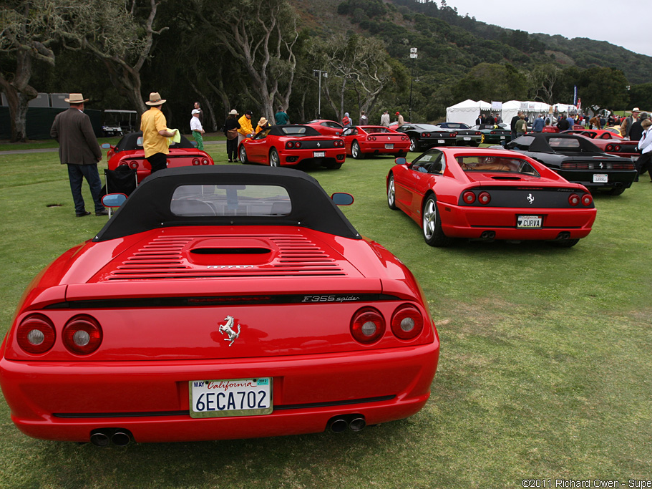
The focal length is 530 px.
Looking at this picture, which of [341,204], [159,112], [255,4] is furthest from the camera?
[255,4]

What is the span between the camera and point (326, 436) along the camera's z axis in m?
2.68

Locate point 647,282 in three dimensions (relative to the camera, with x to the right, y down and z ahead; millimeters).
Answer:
(3215, 380, 5294)

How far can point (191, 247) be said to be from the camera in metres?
2.66

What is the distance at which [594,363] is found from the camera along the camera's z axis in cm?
346

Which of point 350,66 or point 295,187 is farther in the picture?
point 350,66

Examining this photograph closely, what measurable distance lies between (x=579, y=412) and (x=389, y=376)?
132 centimetres

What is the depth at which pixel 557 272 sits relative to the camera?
5636 mm

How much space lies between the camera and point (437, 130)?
22.1m

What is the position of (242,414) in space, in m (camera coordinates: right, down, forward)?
(-0.34, 0.68, 2.13)

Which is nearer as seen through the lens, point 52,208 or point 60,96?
point 52,208

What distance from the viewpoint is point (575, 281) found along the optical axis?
531 centimetres

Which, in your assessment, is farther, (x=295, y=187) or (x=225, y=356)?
(x=295, y=187)

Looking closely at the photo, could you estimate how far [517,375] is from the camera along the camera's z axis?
10.8 ft

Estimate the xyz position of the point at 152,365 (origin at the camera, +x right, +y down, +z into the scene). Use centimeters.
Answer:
(-67, 46, 204)

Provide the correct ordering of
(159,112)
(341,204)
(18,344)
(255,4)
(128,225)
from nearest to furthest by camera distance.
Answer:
1. (18,344)
2. (128,225)
3. (341,204)
4. (159,112)
5. (255,4)

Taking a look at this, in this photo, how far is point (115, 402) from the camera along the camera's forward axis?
2055 millimetres

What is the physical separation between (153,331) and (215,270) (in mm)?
368

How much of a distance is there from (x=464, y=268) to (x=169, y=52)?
38943 millimetres

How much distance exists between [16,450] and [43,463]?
204mm

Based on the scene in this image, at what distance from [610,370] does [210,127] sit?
49489 mm

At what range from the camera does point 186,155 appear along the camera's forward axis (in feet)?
31.2

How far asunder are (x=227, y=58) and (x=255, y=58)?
3157 millimetres
